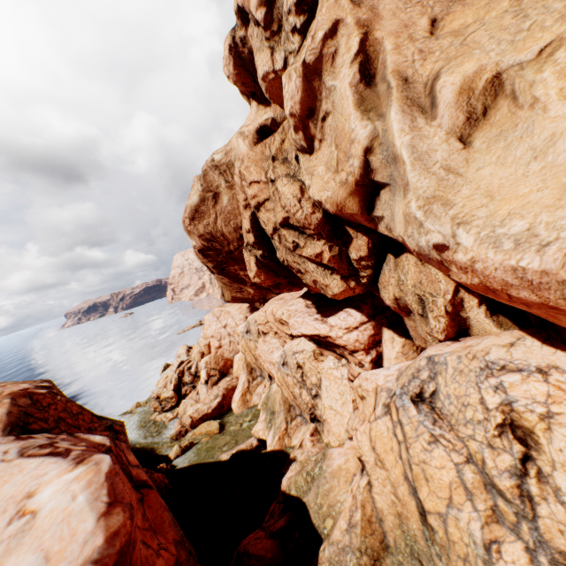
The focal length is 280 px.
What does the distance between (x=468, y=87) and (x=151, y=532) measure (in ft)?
54.7

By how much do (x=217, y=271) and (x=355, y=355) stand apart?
18.0 metres

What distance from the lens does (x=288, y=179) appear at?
11422 mm

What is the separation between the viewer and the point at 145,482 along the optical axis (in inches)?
488

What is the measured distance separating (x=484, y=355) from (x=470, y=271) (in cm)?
356

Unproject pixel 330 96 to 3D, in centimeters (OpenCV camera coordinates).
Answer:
(149, -585, 890)

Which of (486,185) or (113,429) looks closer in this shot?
(486,185)

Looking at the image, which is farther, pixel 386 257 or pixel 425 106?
pixel 386 257

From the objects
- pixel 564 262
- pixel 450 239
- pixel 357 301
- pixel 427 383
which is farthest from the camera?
pixel 357 301

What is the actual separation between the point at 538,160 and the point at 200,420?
3407 centimetres

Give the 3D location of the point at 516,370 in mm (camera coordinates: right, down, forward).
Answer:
(5719, 2138, 6945)

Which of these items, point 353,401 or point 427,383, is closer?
point 427,383

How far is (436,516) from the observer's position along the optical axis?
7.22m

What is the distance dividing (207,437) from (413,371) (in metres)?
25.6

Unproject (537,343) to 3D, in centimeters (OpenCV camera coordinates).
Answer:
(660, 157, 734)

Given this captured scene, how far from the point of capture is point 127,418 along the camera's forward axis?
38500mm

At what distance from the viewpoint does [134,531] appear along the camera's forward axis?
7992 mm

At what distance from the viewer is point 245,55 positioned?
1895cm

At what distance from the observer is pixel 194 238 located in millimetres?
27359

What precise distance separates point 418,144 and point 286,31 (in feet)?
34.6

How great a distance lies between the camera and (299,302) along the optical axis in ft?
68.4

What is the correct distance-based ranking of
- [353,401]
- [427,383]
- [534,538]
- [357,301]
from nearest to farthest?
[534,538]
[427,383]
[353,401]
[357,301]

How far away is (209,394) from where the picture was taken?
3412 cm
